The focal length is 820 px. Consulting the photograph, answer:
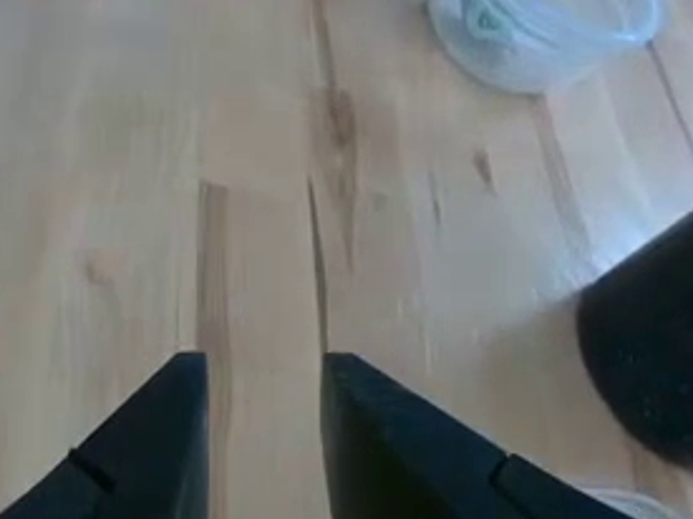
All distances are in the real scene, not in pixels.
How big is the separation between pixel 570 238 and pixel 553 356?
2.57 inches

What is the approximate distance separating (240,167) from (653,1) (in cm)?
21.6

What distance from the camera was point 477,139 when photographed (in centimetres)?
37.4

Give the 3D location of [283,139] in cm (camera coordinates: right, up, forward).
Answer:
(-2.5, 4.6, 31.7)

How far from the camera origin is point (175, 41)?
0.318m

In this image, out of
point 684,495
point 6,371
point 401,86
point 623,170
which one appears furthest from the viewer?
point 623,170

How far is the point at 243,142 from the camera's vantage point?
0.306 metres

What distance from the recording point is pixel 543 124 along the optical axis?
15.92 inches

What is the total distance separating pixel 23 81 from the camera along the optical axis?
0.892ft

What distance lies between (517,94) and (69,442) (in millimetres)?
278

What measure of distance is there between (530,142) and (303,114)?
4.60 inches

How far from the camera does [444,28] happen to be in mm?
399

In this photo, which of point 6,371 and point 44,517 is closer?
point 44,517

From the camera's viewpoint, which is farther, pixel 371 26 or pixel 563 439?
pixel 371 26

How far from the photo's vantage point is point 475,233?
34.0 centimetres

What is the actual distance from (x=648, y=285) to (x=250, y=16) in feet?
0.619

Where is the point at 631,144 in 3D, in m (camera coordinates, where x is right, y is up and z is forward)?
(0.136, 0.056, 0.429)

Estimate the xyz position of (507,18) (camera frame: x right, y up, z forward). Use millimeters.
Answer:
(67, 102, 364)

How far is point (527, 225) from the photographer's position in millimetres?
358

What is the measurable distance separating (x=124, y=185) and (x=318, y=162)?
81 millimetres

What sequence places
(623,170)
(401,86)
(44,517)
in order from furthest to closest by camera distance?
(623,170)
(401,86)
(44,517)

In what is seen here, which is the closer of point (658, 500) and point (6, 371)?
point (6, 371)

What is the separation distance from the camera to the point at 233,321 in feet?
0.859
